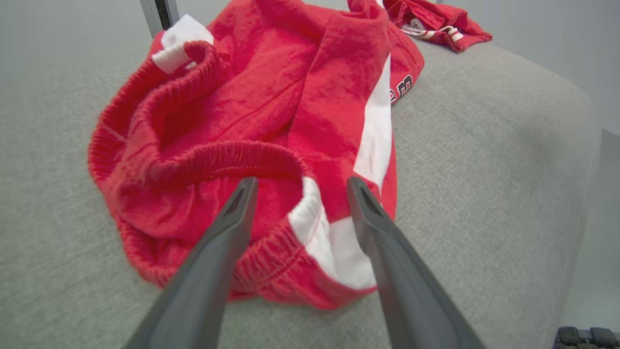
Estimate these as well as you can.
- For my depth test, please say which of the point at column 287, row 171 and the point at column 567, row 194 is the farther object. Reply in plain English.
- Of the point at column 287, row 171 and the point at column 567, row 194, the one sitting further away is the point at column 567, row 194.
- How far from the camera would you say the point at column 565, row 267 is? Reply in plain English.
- Relative to the camera, the point at column 565, row 267 sits at a depth of 14.1cm.
- How far away from the viewer does the point at column 287, row 265 sit? Reply in plain English.
- The distance between the lens and the point at column 287, row 265 is 9.7cm.
- How far away from the viewer does the point at column 535, row 329 sit? Reply in plain English.
- Looking through the camera, the point at column 535, row 329 is about 11.5cm away.
- Next: depth of the point at column 170, row 49 minus depth of the point at column 298, row 309. Reply in plain English.
- The additional distance from the camera to the point at column 170, row 49, beyond the point at column 298, row 309, is 3.4cm.
- Please estimate how far the point at column 170, row 49 lies from the point at column 535, row 329. Reply in plain English.
- The 3D distance between the point at column 170, row 49 and the point at column 535, row 329 comes to 26.2cm.
